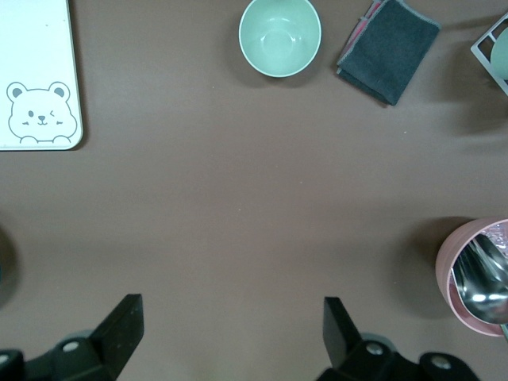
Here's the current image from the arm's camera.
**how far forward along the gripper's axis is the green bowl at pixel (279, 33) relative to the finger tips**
34.5 centimeters

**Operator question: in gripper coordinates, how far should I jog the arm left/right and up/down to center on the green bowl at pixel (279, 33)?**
5.1 centimeters to the right / 26.8 centimeters up

